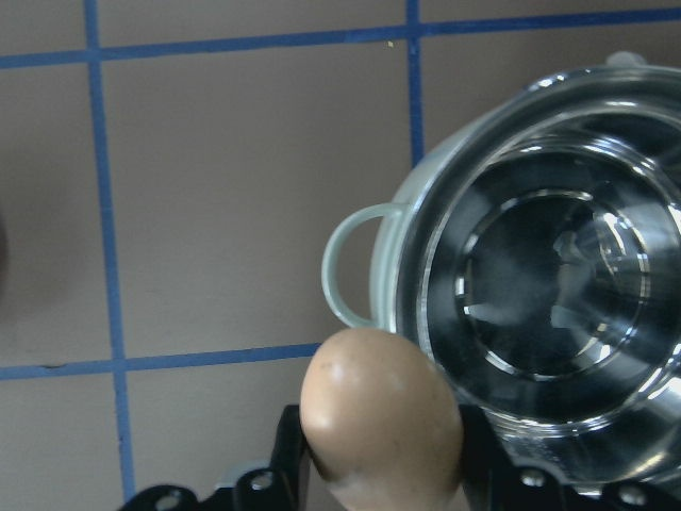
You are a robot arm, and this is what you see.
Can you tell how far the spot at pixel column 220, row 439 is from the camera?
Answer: Approximately 390 millimeters
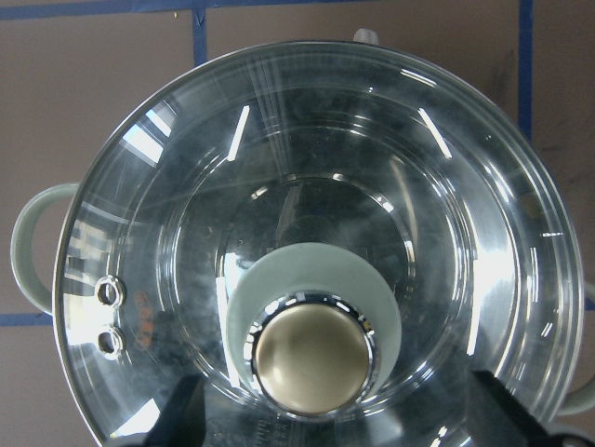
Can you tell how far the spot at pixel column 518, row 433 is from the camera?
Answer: Approximately 116 millimeters
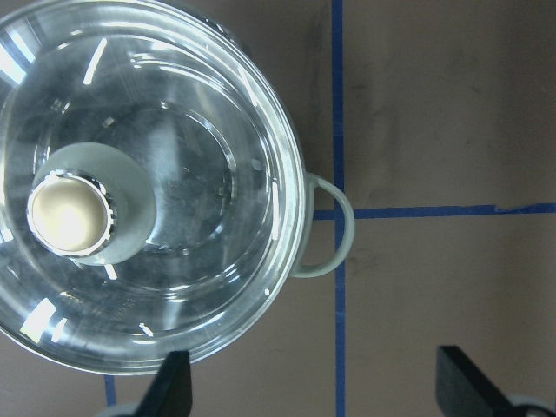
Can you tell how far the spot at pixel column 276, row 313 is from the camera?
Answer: Approximately 409 millimeters
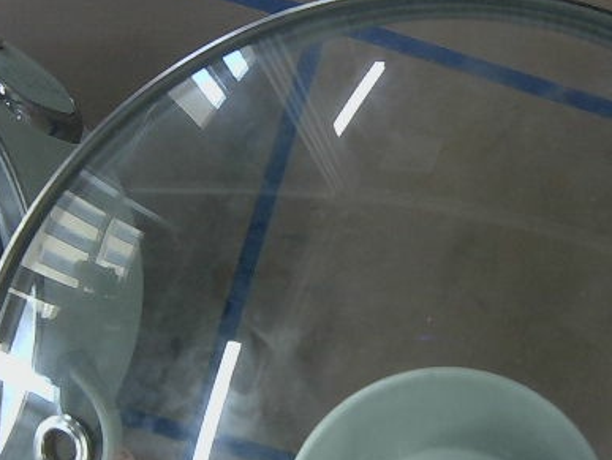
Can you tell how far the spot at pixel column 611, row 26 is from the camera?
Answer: Approximately 165 millimeters
